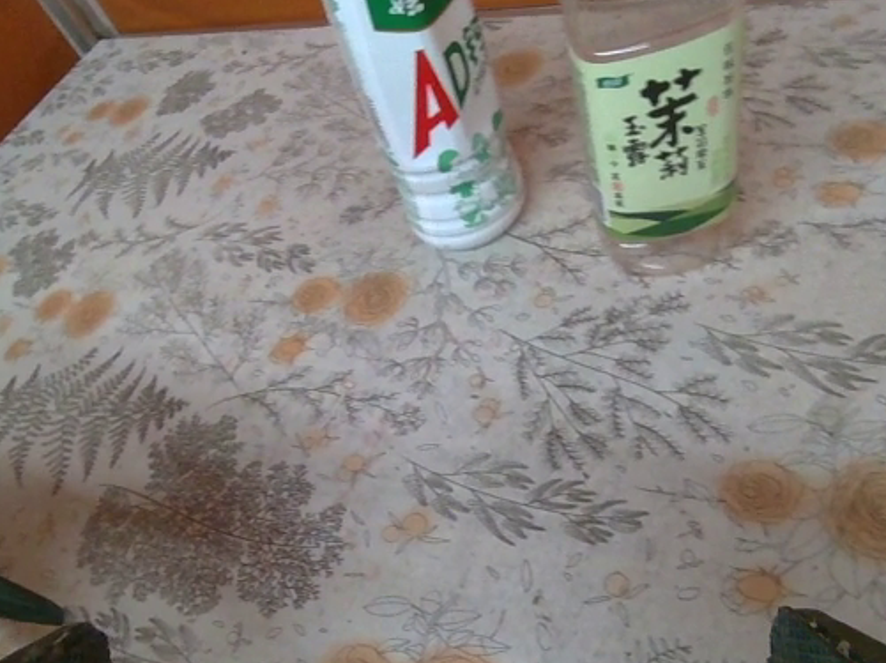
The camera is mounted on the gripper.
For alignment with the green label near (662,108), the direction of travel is right.
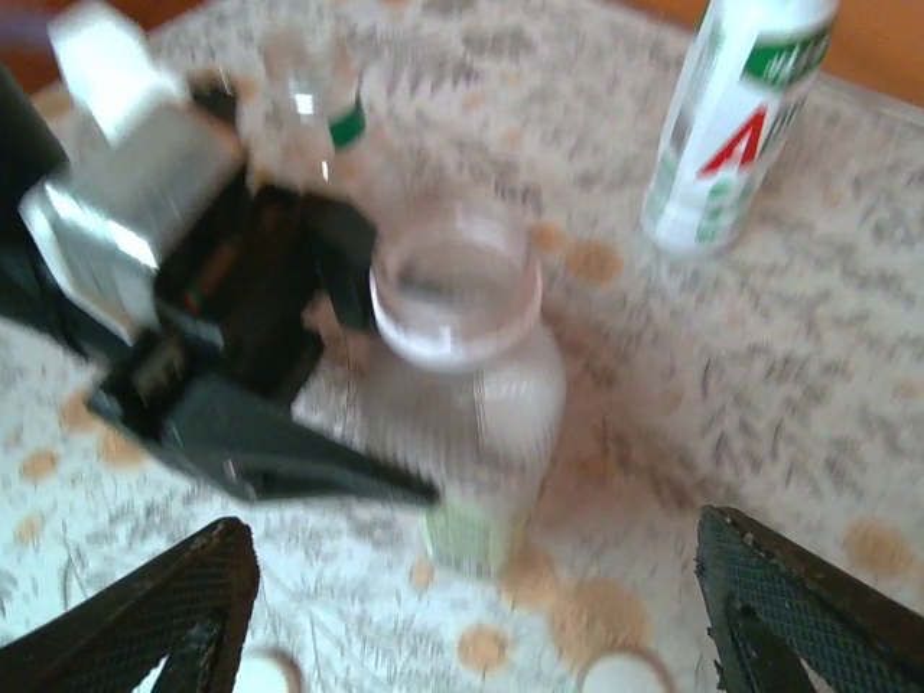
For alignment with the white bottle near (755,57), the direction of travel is right.
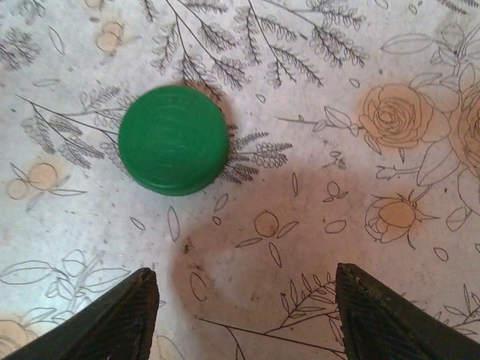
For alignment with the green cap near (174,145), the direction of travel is left.
